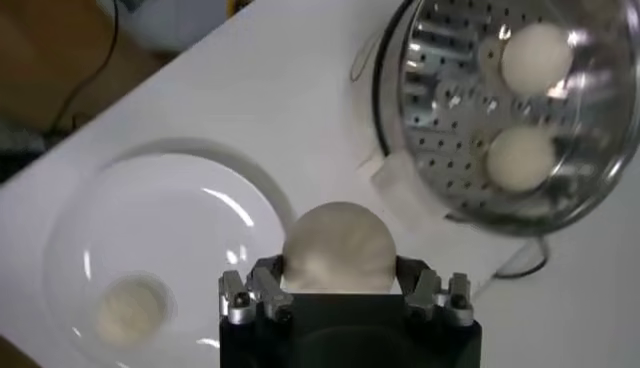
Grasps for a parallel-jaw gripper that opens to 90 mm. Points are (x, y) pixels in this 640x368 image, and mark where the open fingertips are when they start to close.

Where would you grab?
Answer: [[533, 98], [535, 19]]

